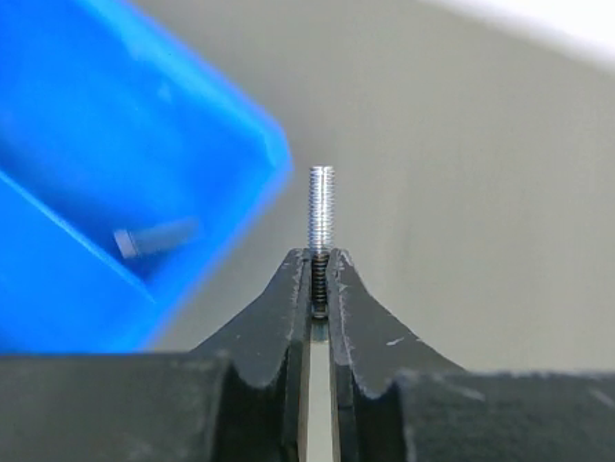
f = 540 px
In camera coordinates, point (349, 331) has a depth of nine centimetres.
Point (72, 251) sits twenty-nine centimetres from the camera.
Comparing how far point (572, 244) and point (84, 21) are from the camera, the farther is point (572, 244).
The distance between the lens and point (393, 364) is eight centimetres.
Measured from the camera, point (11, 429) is three centimetres away.
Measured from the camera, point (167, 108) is twenty-nine centimetres away.
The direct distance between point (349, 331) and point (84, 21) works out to twenty-four centimetres.
